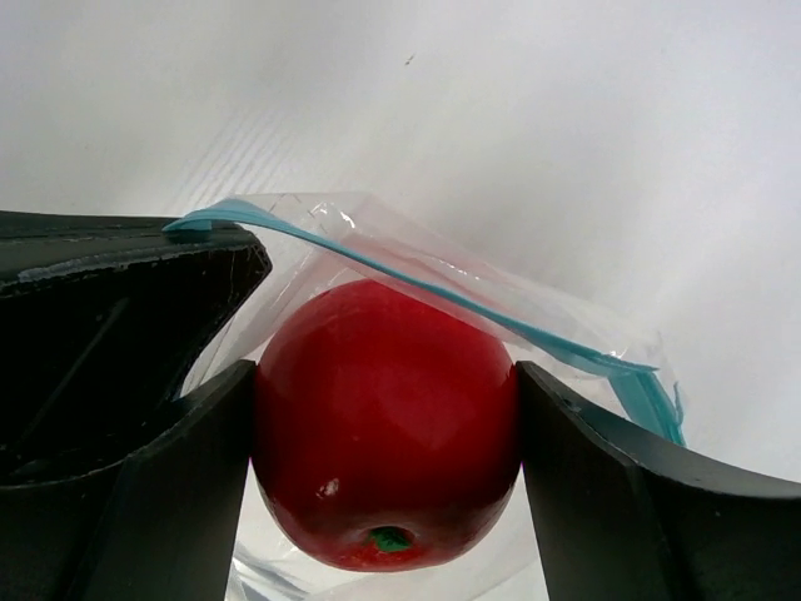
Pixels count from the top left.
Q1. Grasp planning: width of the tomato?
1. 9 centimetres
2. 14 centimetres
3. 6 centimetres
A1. 3

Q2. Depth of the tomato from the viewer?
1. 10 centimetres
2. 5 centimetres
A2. 1

